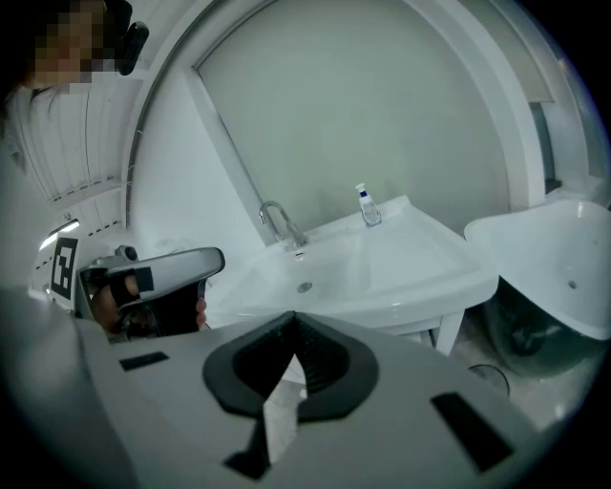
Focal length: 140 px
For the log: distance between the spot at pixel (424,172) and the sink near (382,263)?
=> around 0.623 m
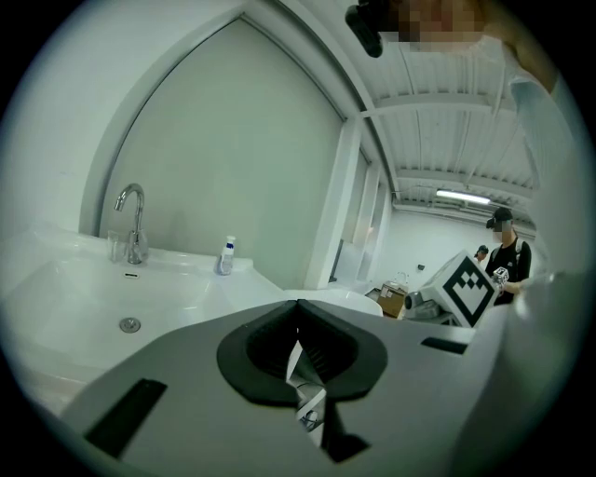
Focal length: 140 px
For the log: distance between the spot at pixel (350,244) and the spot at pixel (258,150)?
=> around 1.803 m
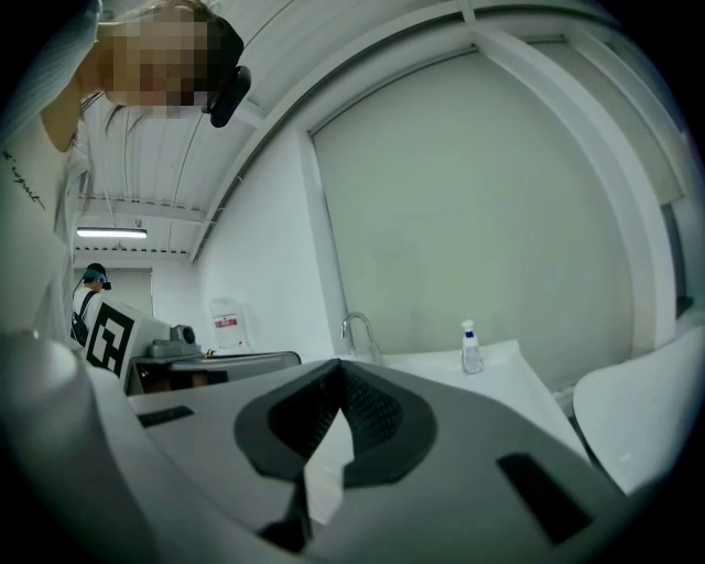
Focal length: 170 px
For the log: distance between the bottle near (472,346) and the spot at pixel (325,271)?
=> around 0.715 m
